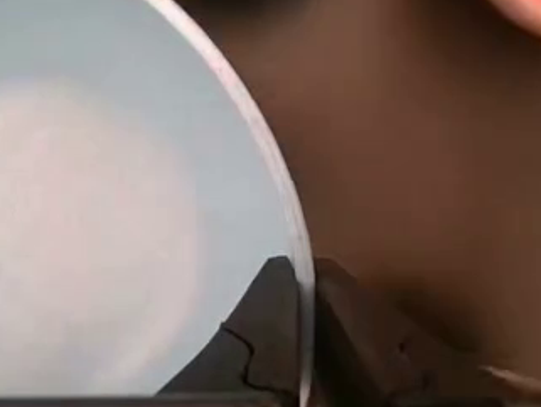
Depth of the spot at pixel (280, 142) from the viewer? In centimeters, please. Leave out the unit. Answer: 26.6
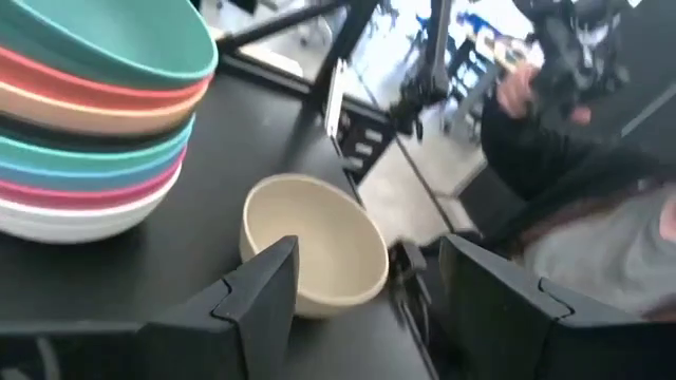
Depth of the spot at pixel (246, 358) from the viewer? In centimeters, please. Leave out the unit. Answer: 6.3
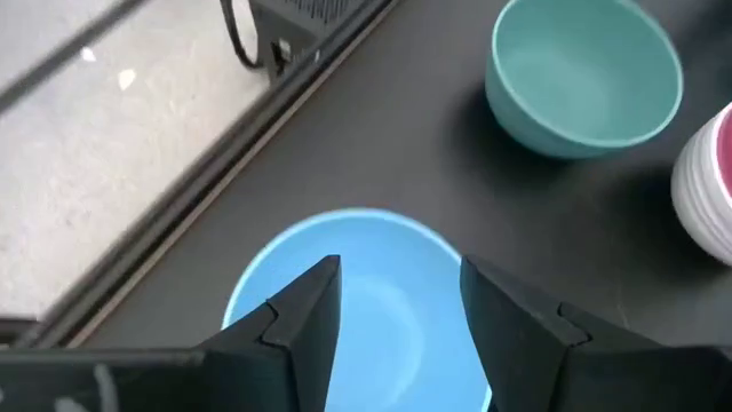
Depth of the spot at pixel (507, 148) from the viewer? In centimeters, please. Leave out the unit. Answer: 32.9
